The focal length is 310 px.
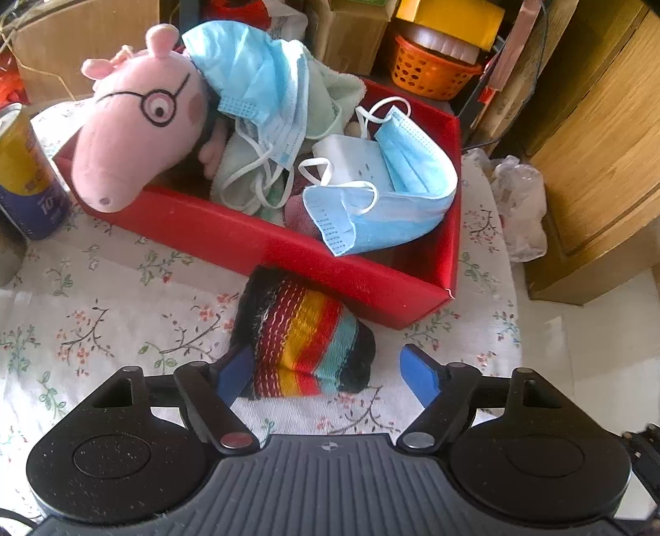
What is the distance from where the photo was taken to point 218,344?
0.609ft

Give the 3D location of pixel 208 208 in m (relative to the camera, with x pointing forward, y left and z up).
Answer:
(0.146, 0.062, 0.035)

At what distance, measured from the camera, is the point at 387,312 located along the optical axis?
7.43 inches

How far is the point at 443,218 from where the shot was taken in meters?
0.185

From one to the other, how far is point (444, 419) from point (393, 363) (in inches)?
5.50

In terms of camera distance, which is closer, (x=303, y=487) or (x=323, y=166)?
(x=303, y=487)

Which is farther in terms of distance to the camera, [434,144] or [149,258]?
[149,258]

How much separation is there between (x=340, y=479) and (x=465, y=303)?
0.705 feet

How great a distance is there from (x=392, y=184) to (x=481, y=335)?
0.455 ft

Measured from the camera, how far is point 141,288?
0.188 metres

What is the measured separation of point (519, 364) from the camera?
0.223 m

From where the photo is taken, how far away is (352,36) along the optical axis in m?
0.465

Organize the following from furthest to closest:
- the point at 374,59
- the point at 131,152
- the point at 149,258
the point at 374,59 → the point at 149,258 → the point at 131,152

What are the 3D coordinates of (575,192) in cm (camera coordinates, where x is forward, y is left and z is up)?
(47.8, -51.8, 18.1)

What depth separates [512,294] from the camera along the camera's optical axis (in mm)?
249

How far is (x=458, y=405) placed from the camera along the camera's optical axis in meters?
0.072

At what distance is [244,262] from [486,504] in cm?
17.5

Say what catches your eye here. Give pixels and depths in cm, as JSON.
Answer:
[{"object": "red box", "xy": [246, 239], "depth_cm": 15.9}, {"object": "pink pig plush", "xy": [136, 127], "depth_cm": 10.8}, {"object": "pale green cloth", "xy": [330, 99], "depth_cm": 18.2}]
